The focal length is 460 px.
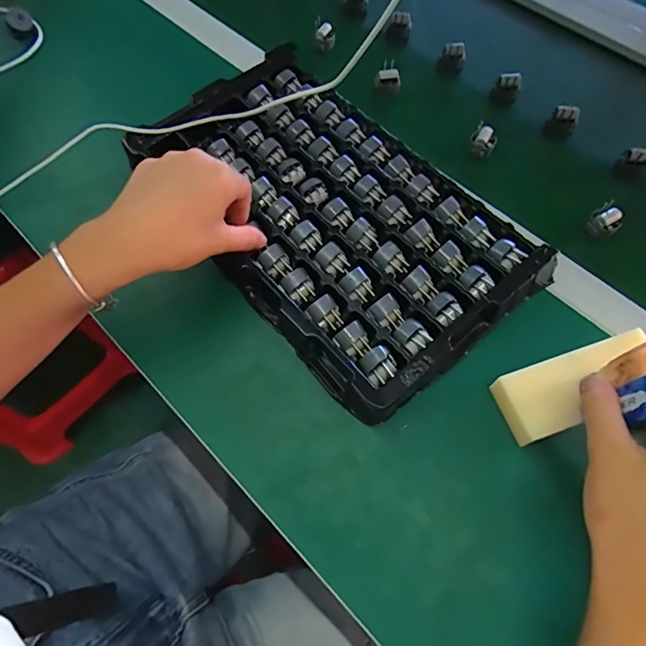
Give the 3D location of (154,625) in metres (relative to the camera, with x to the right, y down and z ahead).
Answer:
(-0.148, 0.266, 0.404)

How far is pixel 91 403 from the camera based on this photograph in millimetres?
1005

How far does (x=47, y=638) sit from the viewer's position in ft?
1.113

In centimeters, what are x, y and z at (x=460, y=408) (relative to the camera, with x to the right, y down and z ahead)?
(10.7, 6.7, 35.8)

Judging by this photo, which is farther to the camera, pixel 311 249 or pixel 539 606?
pixel 311 249

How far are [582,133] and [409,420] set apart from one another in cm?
72.6

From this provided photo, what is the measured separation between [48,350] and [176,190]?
6.25 inches

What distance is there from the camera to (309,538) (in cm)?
32.6

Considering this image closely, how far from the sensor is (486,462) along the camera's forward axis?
0.340m

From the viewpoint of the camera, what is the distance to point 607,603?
24.6 cm

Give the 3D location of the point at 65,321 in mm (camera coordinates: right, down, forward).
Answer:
(-182, -1, 325)

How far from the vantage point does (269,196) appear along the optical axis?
0.423 meters

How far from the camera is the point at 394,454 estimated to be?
34.3 centimetres

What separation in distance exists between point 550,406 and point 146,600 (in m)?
0.386

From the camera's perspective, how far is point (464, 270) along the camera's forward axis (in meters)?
0.390

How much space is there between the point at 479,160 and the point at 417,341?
0.774ft

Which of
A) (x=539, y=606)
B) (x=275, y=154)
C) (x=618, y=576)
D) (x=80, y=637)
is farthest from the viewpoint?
(x=275, y=154)

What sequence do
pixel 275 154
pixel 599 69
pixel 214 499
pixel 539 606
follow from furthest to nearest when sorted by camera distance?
pixel 599 69 → pixel 214 499 → pixel 275 154 → pixel 539 606

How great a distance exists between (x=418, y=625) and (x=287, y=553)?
0.293 meters

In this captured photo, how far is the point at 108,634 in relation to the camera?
359 mm

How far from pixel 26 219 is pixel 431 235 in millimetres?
400

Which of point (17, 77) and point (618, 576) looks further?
point (17, 77)
